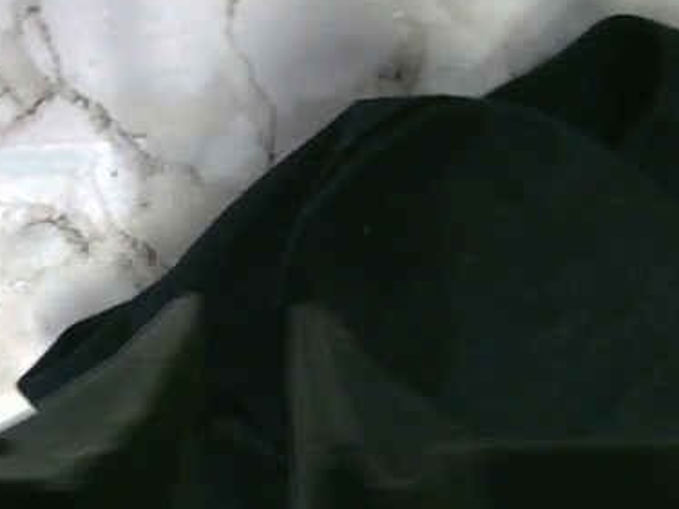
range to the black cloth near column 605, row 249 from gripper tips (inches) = 3.3
